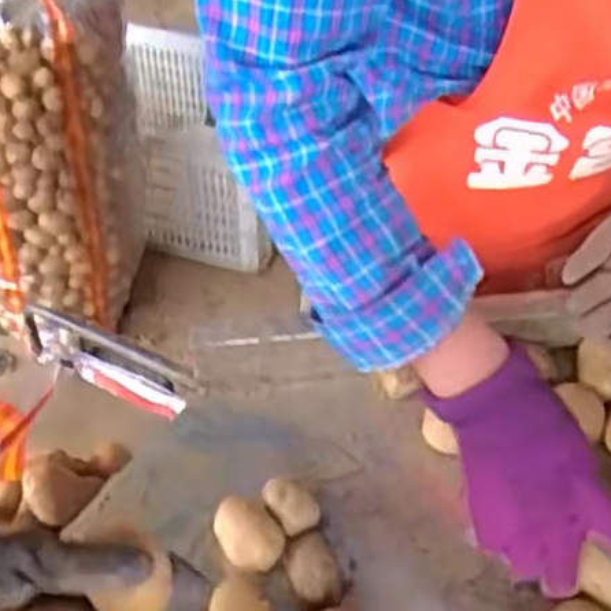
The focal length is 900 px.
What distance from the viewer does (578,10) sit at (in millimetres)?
572

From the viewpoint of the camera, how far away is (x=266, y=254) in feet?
5.869

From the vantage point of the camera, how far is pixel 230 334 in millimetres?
683

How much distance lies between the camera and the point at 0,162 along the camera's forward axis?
1377 millimetres

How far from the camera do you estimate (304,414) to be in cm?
70.8

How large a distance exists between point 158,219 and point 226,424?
1186 mm

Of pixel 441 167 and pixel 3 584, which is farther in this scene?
pixel 441 167

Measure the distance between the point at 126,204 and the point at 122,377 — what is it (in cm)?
85.5

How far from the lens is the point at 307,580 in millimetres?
590

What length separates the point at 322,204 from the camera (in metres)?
0.529

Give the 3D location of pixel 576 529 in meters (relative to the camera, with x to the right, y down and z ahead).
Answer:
(0.160, 0.132, 0.541)

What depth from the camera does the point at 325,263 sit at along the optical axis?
0.539 metres

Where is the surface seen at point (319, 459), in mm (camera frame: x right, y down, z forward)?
(11, 113, 674)

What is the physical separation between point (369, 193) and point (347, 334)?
92mm

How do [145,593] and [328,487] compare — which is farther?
[328,487]

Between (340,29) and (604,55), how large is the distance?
0.631 feet

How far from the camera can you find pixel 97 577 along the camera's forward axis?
17.78 inches

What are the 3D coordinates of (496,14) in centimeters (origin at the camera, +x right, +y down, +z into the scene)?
(12.7, -19.3, 58.5)

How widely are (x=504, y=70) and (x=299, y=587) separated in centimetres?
36.4

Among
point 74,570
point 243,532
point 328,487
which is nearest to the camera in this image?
point 74,570

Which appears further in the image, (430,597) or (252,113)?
(430,597)

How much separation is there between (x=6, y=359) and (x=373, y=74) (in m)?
1.215

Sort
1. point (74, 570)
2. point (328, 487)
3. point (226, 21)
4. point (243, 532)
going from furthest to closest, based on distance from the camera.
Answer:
point (328, 487), point (243, 532), point (226, 21), point (74, 570)
